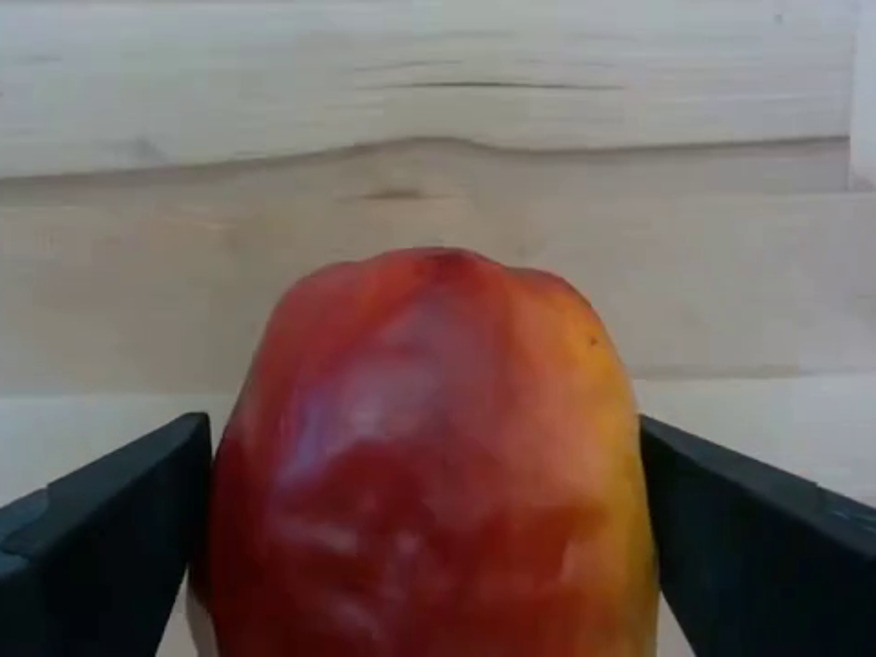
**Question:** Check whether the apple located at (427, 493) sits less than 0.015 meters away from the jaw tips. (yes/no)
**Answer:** No.

